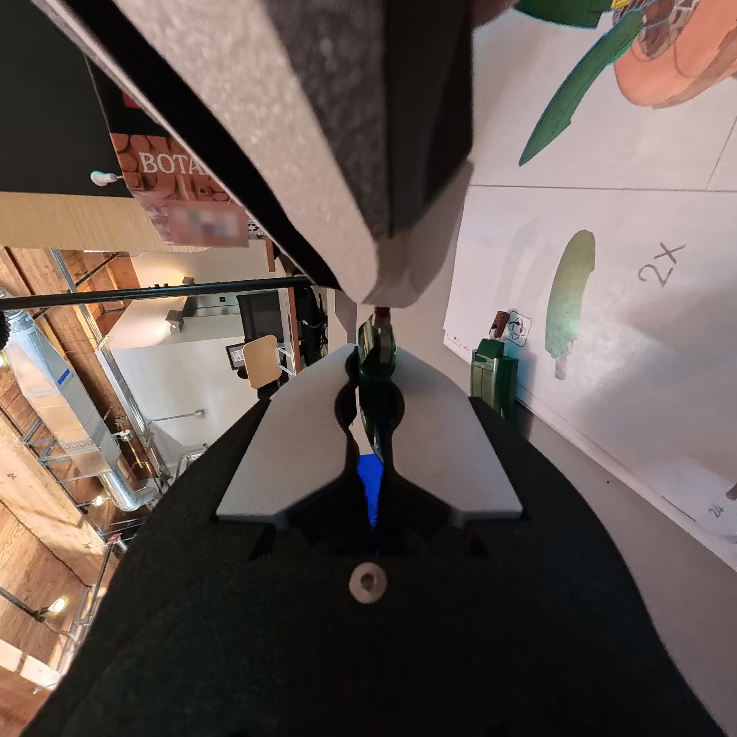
1. Would the point at (x=715, y=30) be farther from the viewpoint than the point at (x=19, y=286)?
(a) No
(b) Yes
a
2. How far does the camera sit from the point at (x=632, y=442)?
(a) 4.9 inches
(b) 2.8 inches
a
3. Depth to the point at (x=160, y=164), please.
(a) 3.8 inches
(b) 6.3 inches
(c) 2.4 inches
b
4. Estimate depth: the point at (x=95, y=516).
(a) 329.0 inches
(b) 164.3 inches
(c) 116.1 inches
(d) 232.5 inches
b
5. Which sits closer to the camera, the point at (x=287, y=410) or the point at (x=184, y=348), in this frame?
(a) the point at (x=184, y=348)
(b) the point at (x=287, y=410)
b
6. how far apart the point at (x=160, y=164) and the point at (x=184, y=348)
(a) 203.4 inches
(b) 49.1 inches
(c) 126.6 inches
(d) 78.8 inches
a
